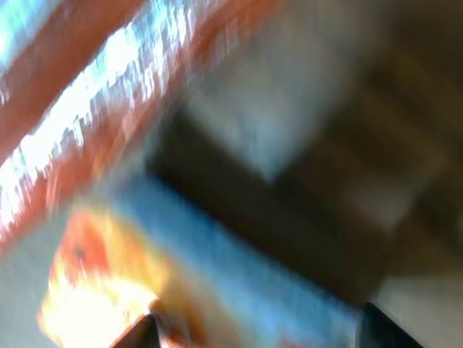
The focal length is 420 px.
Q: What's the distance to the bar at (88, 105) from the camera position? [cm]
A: about 9.0 centimeters
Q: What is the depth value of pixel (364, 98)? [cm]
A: about 9.5 centimeters
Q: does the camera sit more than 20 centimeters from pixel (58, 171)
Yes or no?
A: no
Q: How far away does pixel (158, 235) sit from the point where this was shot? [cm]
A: about 9.8 centimeters
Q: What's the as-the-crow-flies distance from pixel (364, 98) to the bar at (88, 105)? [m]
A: about 0.061 meters
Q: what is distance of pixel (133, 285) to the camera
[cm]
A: about 9.5 centimeters
